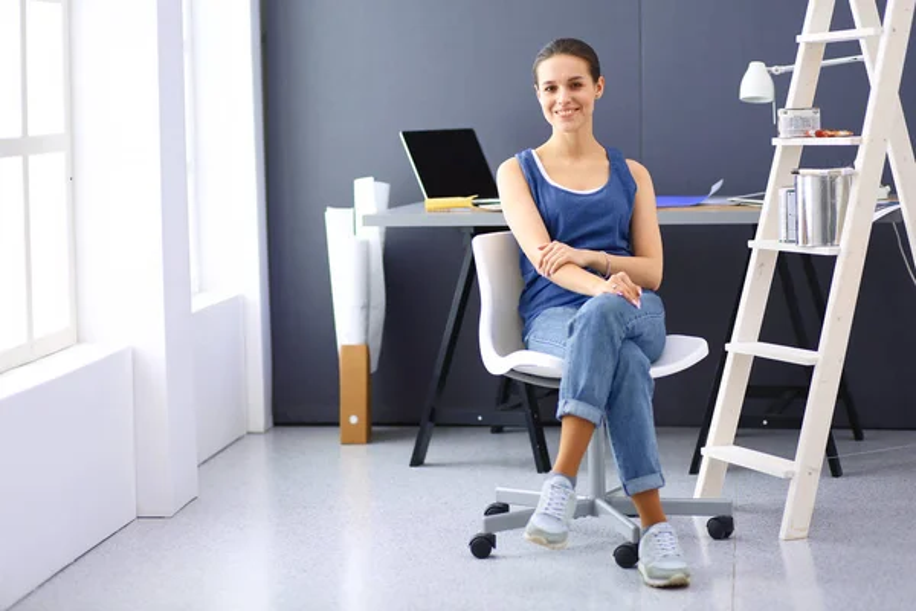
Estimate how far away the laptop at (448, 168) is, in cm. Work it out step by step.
Endpoints: (400, 132), (495, 199)
Actual span ≈ 39.0 cm
Span in pixels = √((495 − 400)² + (199 − 132)²) = 116 px
Focal length ≈ 1470 px
Distance = focal length × actual span / span in pixels = 1470 × 39.0 / 116 = 494.2 cm
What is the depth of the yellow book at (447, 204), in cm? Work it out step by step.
Endpoints: (424, 205), (473, 202)
Actual span ≈ 16.0 cm
Span in pixels = √((473 − 424)² + (205 − 202)²) = 49 px
Distance = focal length × actual span / span in pixels = 1470 × 16.0 / 49 = 480.0 cm
